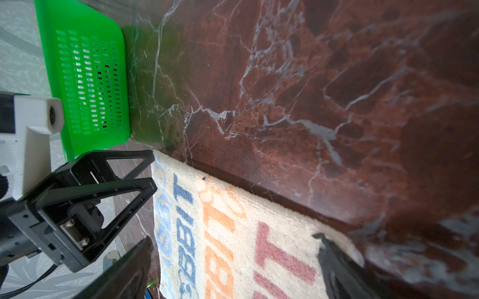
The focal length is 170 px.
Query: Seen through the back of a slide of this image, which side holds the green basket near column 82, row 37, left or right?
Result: right
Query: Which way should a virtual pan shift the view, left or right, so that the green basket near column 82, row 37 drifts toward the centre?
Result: left
